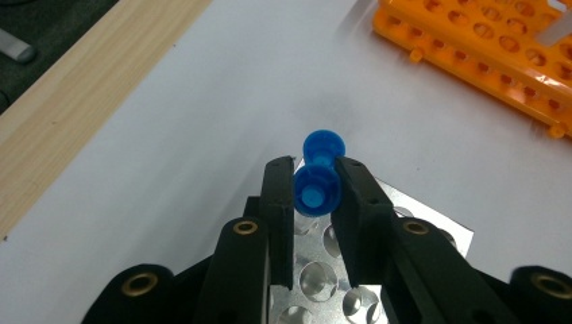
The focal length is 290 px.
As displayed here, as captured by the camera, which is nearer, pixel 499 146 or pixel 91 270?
pixel 91 270

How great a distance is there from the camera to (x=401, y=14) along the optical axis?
0.801ft

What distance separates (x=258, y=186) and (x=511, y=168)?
8.59 inches

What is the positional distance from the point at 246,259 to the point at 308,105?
0.211m

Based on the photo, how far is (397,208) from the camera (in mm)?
155

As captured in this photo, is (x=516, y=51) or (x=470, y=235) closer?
(x=470, y=235)

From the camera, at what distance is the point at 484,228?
23.2cm

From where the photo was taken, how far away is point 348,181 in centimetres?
8.8

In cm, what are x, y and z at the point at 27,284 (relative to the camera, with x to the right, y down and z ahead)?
(-17.8, 8.4, 20.1)

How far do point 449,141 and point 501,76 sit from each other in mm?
72

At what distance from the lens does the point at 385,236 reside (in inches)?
2.95

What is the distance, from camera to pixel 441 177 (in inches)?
9.61

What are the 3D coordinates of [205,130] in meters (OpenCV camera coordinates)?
(-0.067, -0.027, 0.245)

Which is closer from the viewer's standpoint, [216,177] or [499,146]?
[216,177]

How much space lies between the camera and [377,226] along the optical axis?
7.6 cm

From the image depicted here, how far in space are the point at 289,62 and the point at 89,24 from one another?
114.7 centimetres

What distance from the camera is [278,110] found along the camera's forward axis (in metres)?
0.254
